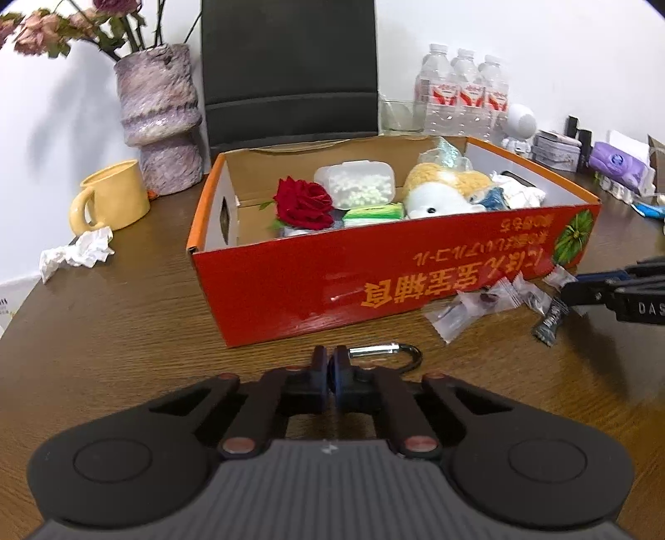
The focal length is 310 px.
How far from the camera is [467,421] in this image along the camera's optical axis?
0.064 metres

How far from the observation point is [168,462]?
0.157 ft

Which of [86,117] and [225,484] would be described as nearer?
[225,484]

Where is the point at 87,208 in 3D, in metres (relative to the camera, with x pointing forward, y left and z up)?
(0.319, 0.331, 0.095)

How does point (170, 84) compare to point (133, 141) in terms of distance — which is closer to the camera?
point (170, 84)

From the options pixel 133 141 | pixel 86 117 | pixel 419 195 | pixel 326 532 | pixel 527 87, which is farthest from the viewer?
pixel 527 87

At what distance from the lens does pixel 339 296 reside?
17.5 cm

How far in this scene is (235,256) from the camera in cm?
14.3

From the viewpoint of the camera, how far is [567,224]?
19.4cm

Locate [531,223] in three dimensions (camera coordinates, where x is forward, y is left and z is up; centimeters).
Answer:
(18.1, -13.9, 3.8)

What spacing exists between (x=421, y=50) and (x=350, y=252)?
53.4 centimetres

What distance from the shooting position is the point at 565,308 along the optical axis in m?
0.187

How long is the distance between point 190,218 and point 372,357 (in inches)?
11.41

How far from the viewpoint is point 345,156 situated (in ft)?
1.156

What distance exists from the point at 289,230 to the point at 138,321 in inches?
5.71

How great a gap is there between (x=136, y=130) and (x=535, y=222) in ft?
1.622

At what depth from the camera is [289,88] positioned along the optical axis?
1.241 feet

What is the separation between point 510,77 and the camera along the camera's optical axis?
48.8 centimetres

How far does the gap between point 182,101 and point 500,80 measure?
575 mm

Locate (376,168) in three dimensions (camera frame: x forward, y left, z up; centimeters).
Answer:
(28.5, -4.4, 10.6)

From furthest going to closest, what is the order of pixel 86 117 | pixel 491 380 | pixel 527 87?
pixel 527 87 > pixel 86 117 > pixel 491 380

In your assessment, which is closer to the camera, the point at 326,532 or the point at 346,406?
the point at 326,532

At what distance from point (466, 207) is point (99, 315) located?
32.0 centimetres
